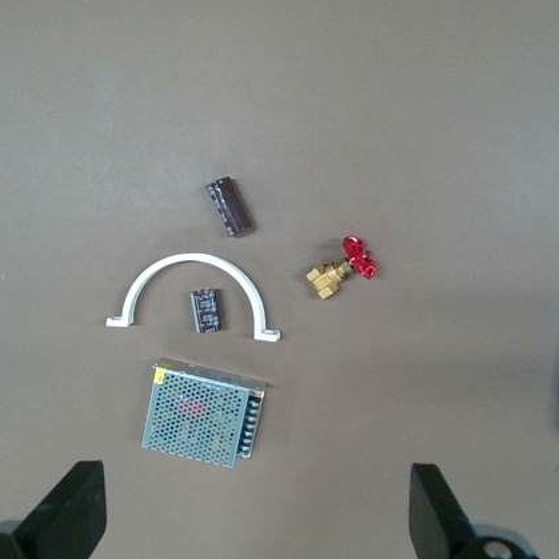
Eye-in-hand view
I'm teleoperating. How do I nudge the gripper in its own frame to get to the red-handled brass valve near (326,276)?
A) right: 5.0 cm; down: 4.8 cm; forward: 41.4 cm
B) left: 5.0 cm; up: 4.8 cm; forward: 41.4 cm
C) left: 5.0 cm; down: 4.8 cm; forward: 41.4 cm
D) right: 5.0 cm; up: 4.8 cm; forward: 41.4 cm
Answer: D
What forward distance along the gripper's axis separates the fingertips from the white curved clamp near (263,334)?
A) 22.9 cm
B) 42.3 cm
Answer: B
